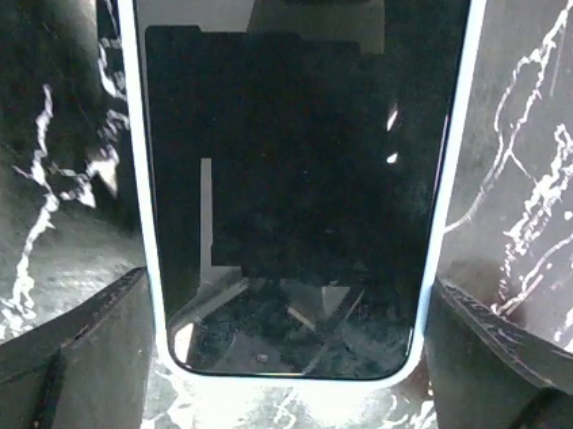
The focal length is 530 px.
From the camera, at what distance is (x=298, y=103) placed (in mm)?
114

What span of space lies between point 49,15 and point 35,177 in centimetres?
4.0

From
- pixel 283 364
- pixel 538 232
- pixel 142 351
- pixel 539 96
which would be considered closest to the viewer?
pixel 142 351

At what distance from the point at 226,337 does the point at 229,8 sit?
83 millimetres

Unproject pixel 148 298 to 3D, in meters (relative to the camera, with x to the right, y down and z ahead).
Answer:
(-0.034, 0.021, 0.132)

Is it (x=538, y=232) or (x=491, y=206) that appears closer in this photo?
(x=491, y=206)

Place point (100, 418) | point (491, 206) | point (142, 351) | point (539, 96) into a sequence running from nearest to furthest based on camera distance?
point (100, 418), point (142, 351), point (539, 96), point (491, 206)

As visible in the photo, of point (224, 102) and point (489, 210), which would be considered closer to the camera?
point (224, 102)

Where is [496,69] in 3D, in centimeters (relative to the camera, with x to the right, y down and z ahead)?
(7.4, -5.1, 18.4)

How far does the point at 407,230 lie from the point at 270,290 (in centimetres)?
3.8

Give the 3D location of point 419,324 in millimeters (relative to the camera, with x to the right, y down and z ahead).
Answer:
(35, 29, 140)

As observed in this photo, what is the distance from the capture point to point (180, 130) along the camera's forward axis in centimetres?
11.6

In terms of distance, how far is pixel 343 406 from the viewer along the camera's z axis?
26.3 cm

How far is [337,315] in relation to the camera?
139 millimetres

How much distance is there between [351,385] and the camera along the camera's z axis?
0.149m

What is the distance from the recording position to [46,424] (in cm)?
7.8

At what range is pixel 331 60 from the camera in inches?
4.34

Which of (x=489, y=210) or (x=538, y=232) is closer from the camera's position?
(x=489, y=210)

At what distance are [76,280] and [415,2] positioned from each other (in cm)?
11.8

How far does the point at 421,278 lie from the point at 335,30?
0.212ft

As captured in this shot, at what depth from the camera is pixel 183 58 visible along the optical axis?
0.110 metres

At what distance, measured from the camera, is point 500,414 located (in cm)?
9.0

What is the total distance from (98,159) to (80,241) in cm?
2.6
